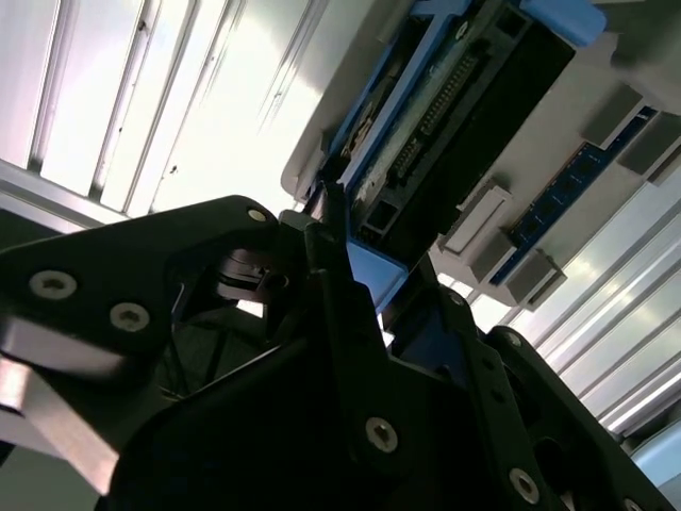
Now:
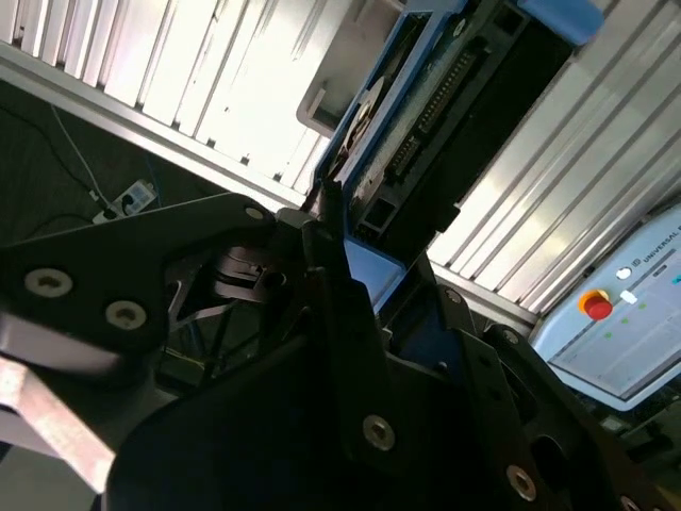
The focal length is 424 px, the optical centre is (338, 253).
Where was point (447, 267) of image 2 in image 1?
hidden
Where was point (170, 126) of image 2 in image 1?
[88, 195]
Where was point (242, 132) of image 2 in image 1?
hidden
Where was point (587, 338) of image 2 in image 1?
out of view
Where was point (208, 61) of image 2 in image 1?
[137, 98]
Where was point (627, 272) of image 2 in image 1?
out of view
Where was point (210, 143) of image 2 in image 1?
hidden
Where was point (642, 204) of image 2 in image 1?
out of view
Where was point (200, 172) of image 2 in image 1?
hidden
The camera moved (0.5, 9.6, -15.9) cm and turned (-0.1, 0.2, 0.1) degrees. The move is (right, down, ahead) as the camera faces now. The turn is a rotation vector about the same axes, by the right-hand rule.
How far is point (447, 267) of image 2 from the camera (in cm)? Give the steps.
Same point in image 1: hidden, so can't triangulate
Depth by eye ≈ 54.1 cm
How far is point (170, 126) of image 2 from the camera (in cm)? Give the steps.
Same point in image 1: (88, 195)
Lens distortion: small
With the camera's turn undone = (88, 195) rotated by (0.1, -0.2, -0.1) degrees = (86, 195)
Parallax in x = 86 - 170 = -84 px
Pixels from centre = 86 - 338 = -252 px
Depth = (focal length × move right - pixels from centre × move ahead) / parallax = (424 × 0.5 - (-252) × (-15.9)) / (-84) = (212 - 4006.8) / (-84) = -3794.8 / (-84) = 45.2 cm
